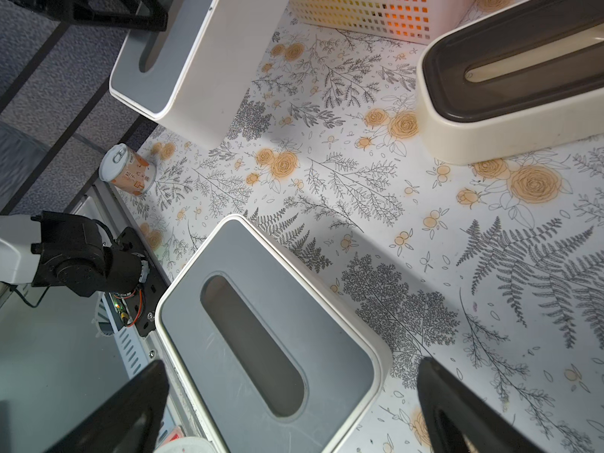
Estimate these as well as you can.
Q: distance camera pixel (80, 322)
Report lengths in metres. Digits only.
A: 0.446
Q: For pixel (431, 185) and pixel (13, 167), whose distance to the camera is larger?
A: pixel (13, 167)
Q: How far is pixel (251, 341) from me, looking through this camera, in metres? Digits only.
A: 0.187
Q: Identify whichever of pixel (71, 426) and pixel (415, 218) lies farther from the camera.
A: pixel (71, 426)
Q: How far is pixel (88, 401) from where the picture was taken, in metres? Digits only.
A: 0.379
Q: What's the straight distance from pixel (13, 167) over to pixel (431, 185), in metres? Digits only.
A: 0.738
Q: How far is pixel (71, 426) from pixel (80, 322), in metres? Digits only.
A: 0.151
